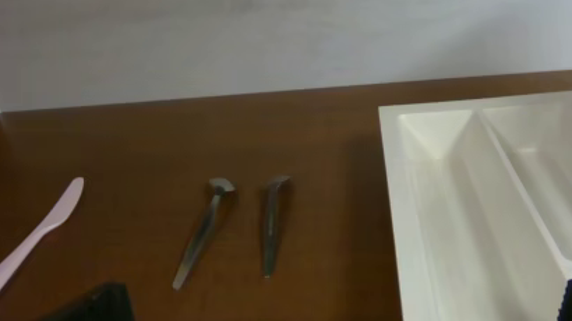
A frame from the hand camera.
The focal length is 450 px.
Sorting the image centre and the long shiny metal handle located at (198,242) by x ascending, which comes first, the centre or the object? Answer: the object
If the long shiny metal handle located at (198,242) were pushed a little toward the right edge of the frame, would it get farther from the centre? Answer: no
